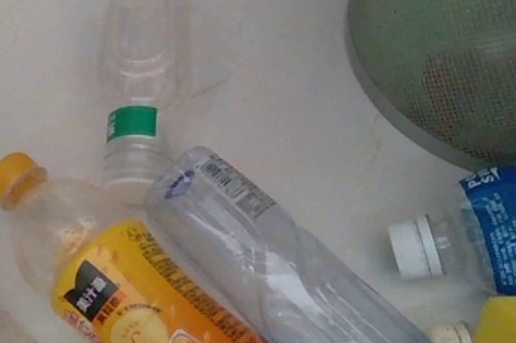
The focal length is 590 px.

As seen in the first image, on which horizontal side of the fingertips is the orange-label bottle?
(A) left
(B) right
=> A
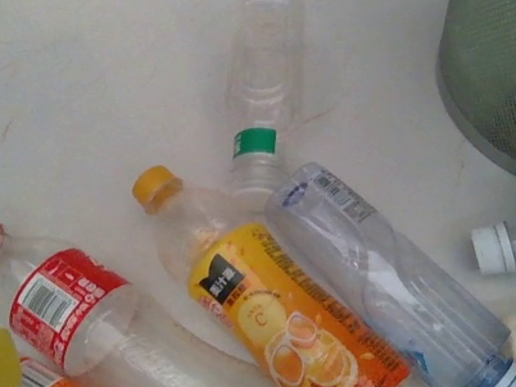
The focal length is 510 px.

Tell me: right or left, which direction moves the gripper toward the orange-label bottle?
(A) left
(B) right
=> B
